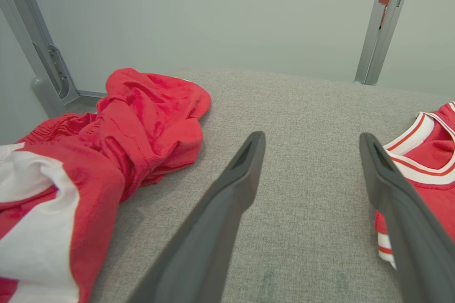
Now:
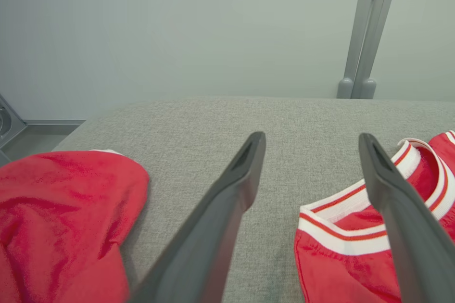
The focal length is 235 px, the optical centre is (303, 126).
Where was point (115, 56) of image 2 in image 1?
[168, 43]
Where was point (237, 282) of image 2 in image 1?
[269, 151]
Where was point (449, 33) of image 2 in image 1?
[448, 49]
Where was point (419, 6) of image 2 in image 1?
[422, 24]
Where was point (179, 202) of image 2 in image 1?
[230, 113]
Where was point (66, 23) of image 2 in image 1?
[135, 12]
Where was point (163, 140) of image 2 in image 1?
[217, 84]
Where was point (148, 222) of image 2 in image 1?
[210, 120]
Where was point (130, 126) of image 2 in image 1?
[192, 76]
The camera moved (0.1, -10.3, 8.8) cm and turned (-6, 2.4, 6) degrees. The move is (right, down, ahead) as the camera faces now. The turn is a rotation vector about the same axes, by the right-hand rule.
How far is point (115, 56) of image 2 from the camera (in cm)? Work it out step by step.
Same point in image 1: (168, 43)
Lens distortion: too large to triangulate
Depth ≈ 56.5 cm
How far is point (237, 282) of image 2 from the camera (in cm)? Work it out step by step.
Same point in image 1: (269, 151)
Lens distortion: small
Without the rotation = (269, 151) rotated by (6, -2.4, -6) degrees = (261, 130)
Disparity in y = 130 − 282 = -152 px
Pixels from centre = 130 − 126 = 4 px
Depth = (focal length × move down − pixels from centre × move ahead) ÷ disparity = (235 × (-10.3) − 4 × 8.8) ÷ (-152) = (-2420.5 − 35.2) ÷ (-152) = -2455.7 ÷ (-152) = 16.2 cm
